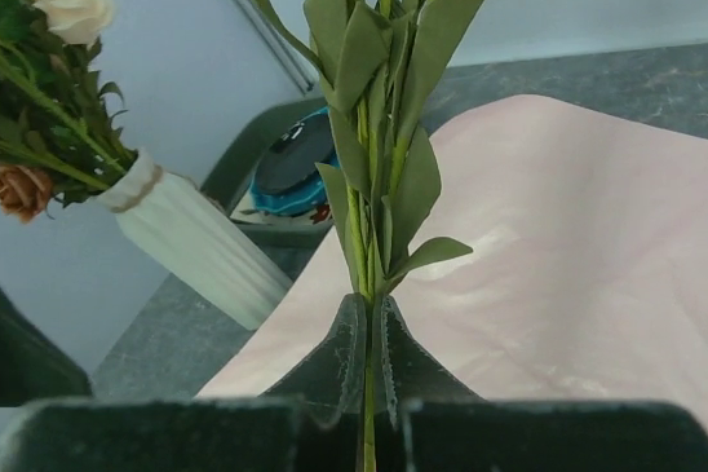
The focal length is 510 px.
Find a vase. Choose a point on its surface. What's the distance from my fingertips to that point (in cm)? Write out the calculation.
Where the fingertips would meet: pixel (372, 308), depth ≈ 14.9 cm
Vase: pixel (162, 211), depth ≈ 48.4 cm
Ahead = object depth - fingertip depth = 48.4 - 14.9 = 33.5 cm
Right of the fingertips ≈ -20.7 cm
Down from the fingertips ≈ -4.6 cm
Total distance = √(ahead² + right² + down²) = √(33.5² + (-20.7)² + (-4.6)²) = 39.6 cm
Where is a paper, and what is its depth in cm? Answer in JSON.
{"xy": [629, 274], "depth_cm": 42.0}
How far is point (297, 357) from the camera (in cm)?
52.8
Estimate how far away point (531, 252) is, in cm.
48.2
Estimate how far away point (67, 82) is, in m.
0.377
